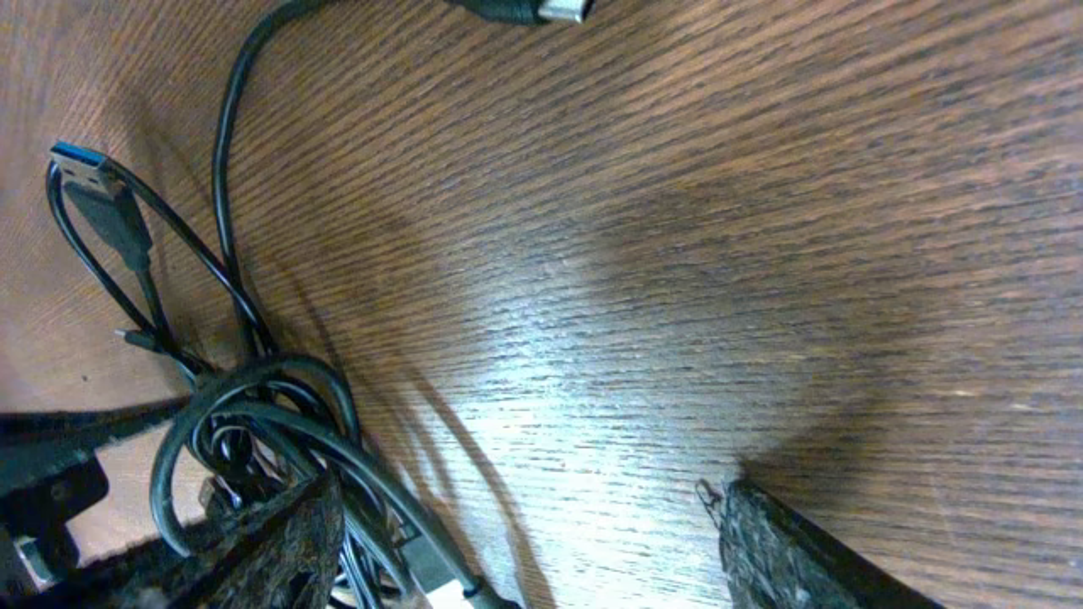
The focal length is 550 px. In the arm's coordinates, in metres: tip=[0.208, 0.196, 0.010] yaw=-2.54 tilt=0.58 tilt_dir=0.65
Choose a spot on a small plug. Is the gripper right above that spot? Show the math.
Small plug: at (98, 193)
Spot straight below the gripper: (595, 436)
Error right in the picture ≈ -0.170 m
Error up in the picture ≈ 0.027 m
Picture right, in the arm's axes = (cos(yaw), sin(yaw)) = (cos(-2.54), sin(-2.54)) = (-0.824, -0.566)
Picture up, in the arm's axes = (-sin(yaw), cos(yaw)) = (0.566, -0.824)
Move = error right × picture right + error up × picture up = -0.170 × (-0.824, -0.566) + 0.027 × (0.566, -0.824) = (0.155, 0.074) m
New position = tip + move = (0.208, 0.196) + (0.155, 0.074) = (0.363, 0.270) m
Length of the move = √(0.155² + 0.074²) = 0.172 m
Lined up (within 0.02 m)? 0.172 ≥ 0.02, so no
